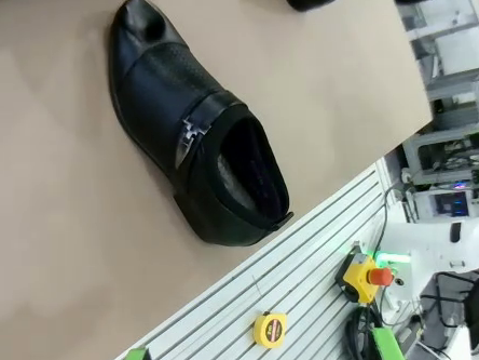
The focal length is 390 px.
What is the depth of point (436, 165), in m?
2.549
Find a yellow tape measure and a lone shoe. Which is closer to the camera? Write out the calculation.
Yellow tape measure: pixel (271, 330), depth ~ 64.9 cm
Lone shoe: pixel (195, 150), depth ~ 32.3 cm
Compare the depths: 32.3 < 64.9
Closer: lone shoe
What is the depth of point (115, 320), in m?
0.344
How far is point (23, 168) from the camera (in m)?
0.287
